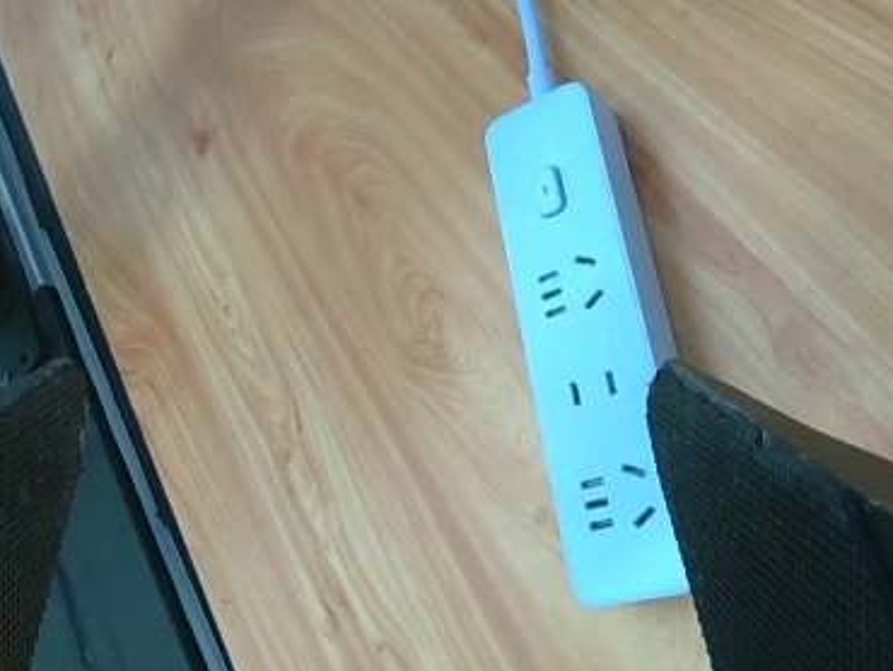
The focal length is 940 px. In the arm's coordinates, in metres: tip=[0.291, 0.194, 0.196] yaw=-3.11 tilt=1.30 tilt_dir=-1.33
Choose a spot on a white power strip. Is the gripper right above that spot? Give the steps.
White power strip: at (597, 341)
Where the gripper would land: (741, 499)
Error right in the picture ≈ -0.029 m
Error up in the picture ≈ 0.050 m
Picture right, in the arm's axes = (cos(yaw), sin(yaw)) = (cos(-3.11), sin(-3.11)) = (-1.000, -0.032)
Picture up, in the arm's axes = (-sin(yaw), cos(yaw)) = (0.032, -1.000)
Move = error right · picture right + error up · picture up = -0.029 · (-1.000, -0.032) + 0.050 · (0.032, -1.000) = (0.031, -0.049) m
New position = tip + move = (0.291, 0.194) + (0.031, -0.049) = (0.322, 0.145) m
Length of the move = √(0.031² + (-0.049)²) = 0.058 m
Lined up (within 0.02 m)? 0.058 ≥ 0.02, so no
